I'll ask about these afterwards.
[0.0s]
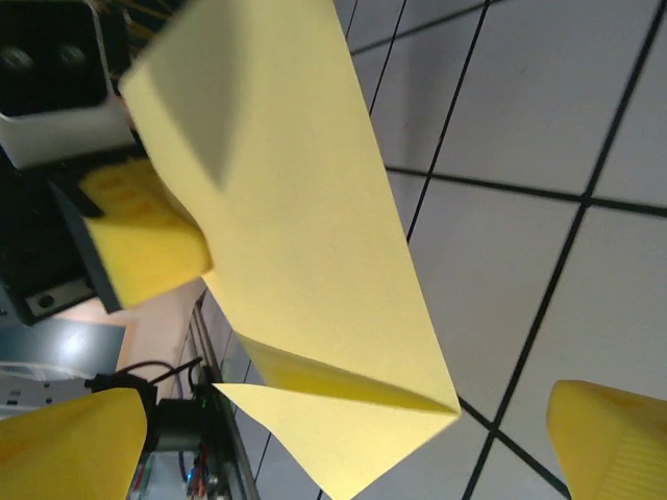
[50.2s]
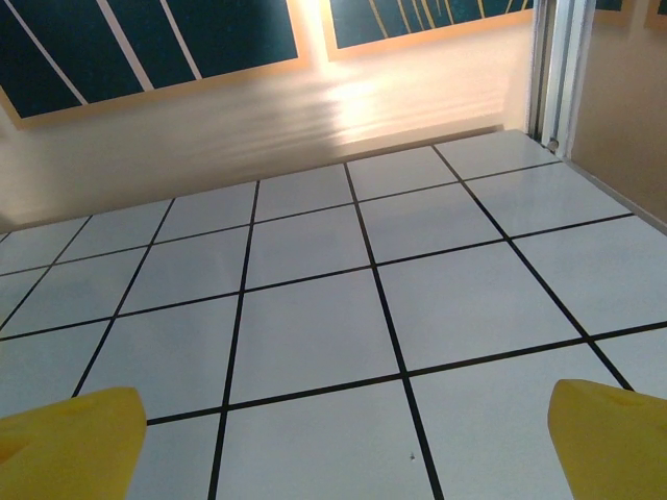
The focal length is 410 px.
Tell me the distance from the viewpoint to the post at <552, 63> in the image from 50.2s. about 43.8 centimeters
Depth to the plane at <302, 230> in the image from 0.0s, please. about 9.6 centimeters
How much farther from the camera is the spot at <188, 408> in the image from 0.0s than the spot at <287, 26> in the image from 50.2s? 8.1 centimeters
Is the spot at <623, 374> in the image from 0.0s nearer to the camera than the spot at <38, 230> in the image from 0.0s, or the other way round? the spot at <623, 374> in the image from 0.0s
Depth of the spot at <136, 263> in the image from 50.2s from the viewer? about 36.8 centimeters
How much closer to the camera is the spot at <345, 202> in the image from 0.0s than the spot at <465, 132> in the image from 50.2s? 41.2 centimeters
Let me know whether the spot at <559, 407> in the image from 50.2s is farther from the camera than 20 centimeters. no
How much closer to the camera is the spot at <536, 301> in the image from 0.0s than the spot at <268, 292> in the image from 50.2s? 13.4 centimeters
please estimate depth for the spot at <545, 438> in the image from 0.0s about 15.2 centimeters
